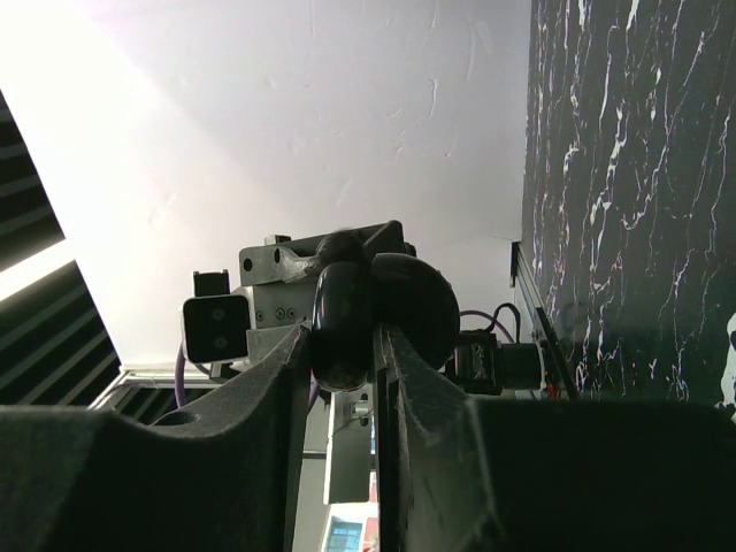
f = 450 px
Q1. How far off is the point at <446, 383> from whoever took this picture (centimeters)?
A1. 9 centimeters

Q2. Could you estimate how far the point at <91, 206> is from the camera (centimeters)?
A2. 90 centimeters

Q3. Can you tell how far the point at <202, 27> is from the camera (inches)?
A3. 28 inches

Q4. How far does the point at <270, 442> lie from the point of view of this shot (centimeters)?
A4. 8 centimeters

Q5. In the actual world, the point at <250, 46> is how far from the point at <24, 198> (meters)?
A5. 1.67 meters

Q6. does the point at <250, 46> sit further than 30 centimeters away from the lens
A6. yep

